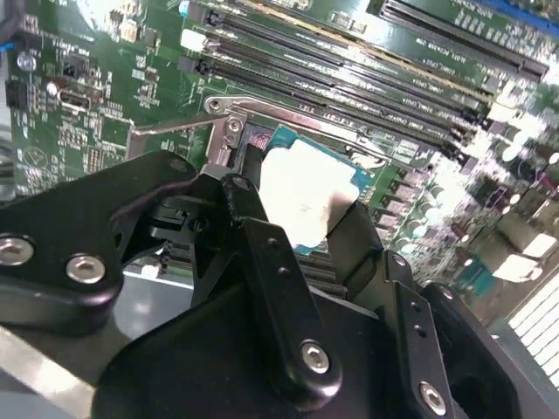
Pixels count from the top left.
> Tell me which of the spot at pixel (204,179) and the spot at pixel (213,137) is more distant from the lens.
spot at pixel (213,137)
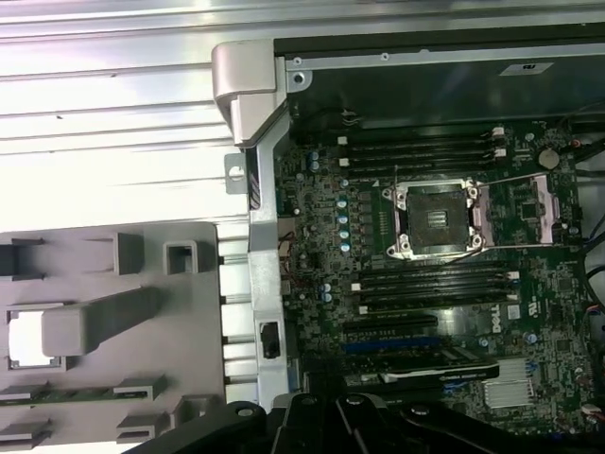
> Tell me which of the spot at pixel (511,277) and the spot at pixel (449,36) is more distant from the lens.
spot at pixel (511,277)
